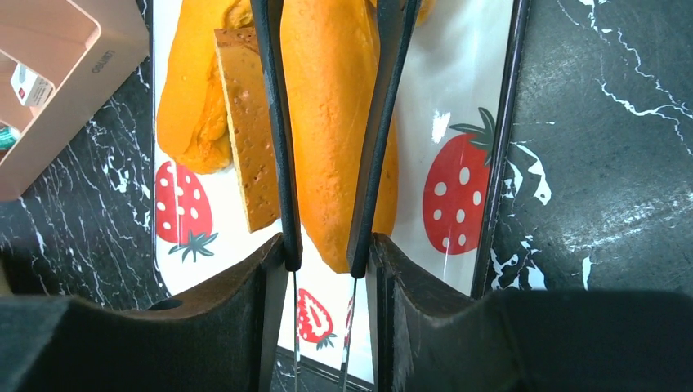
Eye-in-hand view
The distance separating the peach slotted file organiser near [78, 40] from the fingertips is 0.34 meters.
